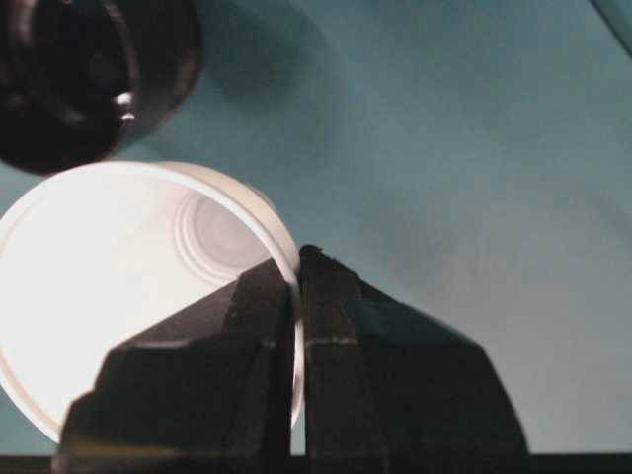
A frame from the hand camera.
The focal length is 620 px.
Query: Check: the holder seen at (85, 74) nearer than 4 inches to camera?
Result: no
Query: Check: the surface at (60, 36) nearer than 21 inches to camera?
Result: yes
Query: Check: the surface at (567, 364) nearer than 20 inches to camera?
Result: yes
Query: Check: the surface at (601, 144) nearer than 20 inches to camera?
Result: yes
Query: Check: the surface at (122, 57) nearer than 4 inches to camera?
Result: no
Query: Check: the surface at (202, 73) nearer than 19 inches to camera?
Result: yes
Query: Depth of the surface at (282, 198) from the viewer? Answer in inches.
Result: That's 10.2 inches.
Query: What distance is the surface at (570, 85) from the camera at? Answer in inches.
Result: Looks like 8.7 inches.
